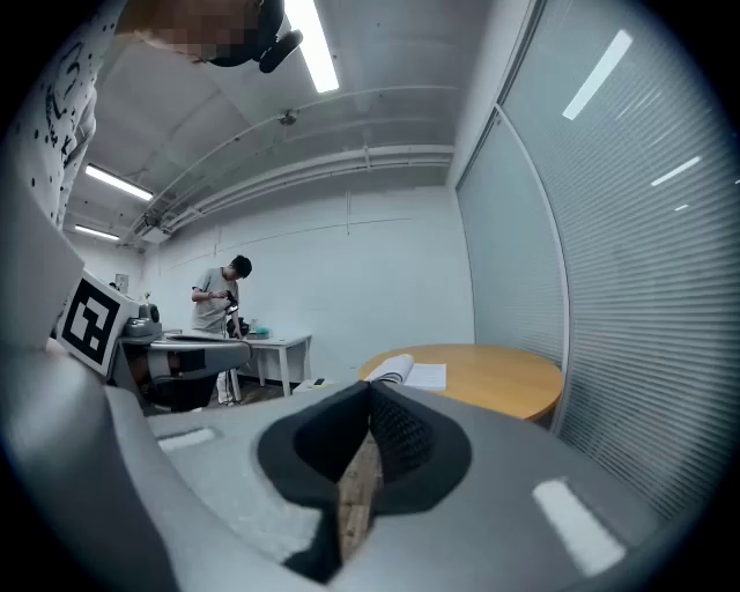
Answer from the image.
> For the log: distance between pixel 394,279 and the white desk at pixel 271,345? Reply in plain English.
About 1.51 m apart.
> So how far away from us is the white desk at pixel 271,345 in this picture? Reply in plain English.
Maybe 1.55 m.
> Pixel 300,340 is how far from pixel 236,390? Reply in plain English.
Best guess: 1.02 m.
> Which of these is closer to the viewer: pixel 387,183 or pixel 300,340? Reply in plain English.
Pixel 300,340, it seems.
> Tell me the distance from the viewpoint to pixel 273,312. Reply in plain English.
Somewhere near 2.19 m.
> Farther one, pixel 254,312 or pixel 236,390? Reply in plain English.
That's pixel 254,312.
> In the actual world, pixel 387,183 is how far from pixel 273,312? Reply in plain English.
2.36 m or so.
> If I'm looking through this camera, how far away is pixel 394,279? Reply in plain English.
Pixel 394,279 sits about 2.03 m away.
